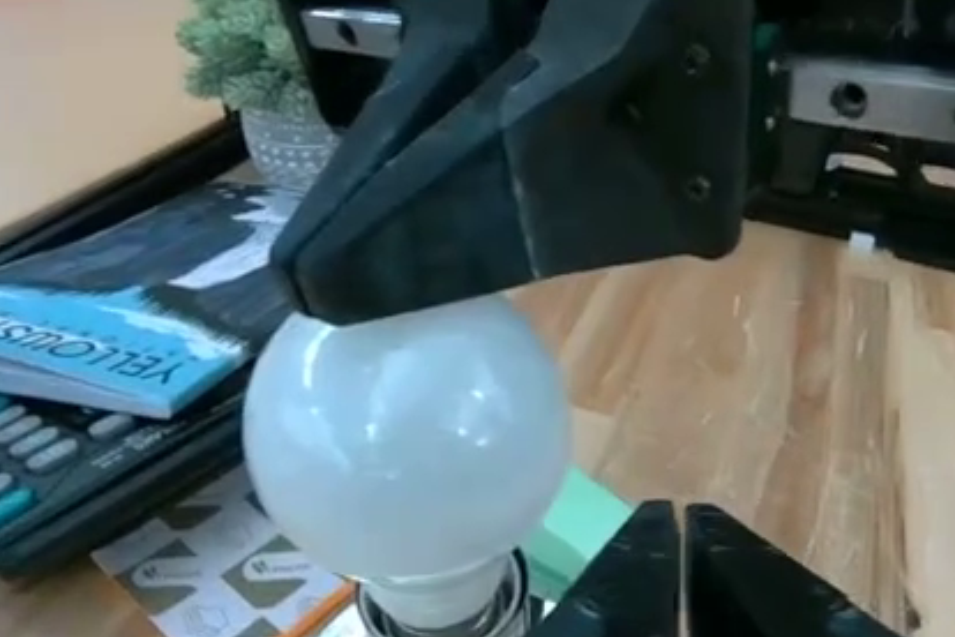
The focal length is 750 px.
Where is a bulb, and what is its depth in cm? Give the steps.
Position in the image: (404, 409)
Edge pixels: (255, 481), (569, 452)
Apparent size = √((569 - 255)² + (481 - 452)²) = 315 px
True size ≈ 5.3 cm
Depth = focal length · true size / apparent size = 750 · 5.3 / 315 = 12.6 cm
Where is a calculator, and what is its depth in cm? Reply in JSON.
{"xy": [31, 476], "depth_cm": 25.4}
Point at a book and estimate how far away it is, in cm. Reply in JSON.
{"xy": [111, 321], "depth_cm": 31.2}
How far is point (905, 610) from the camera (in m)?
0.269
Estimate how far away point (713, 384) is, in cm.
36.0
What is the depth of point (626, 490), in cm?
30.3
